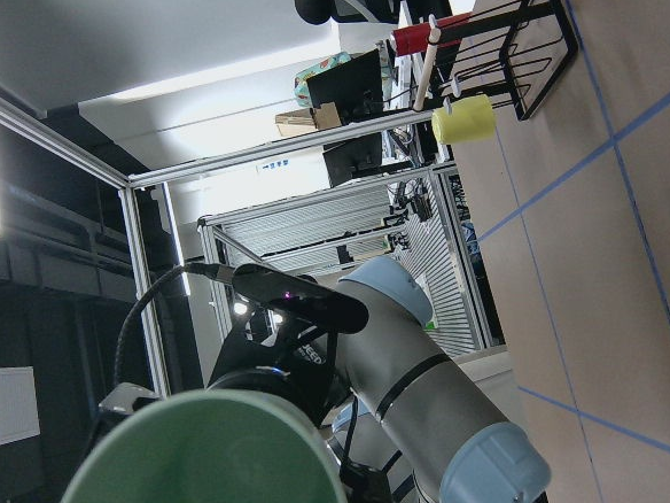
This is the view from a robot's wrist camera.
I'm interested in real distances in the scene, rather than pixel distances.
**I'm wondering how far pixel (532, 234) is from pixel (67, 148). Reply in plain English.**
It comes to 1077 mm.

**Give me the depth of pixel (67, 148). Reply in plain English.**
Roughly 1275 mm.

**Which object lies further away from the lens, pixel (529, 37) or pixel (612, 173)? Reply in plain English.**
My answer is pixel (529, 37).

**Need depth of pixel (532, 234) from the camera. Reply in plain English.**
About 1033 mm.

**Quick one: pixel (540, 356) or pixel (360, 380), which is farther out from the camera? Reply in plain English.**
Pixel (540, 356), I'd say.

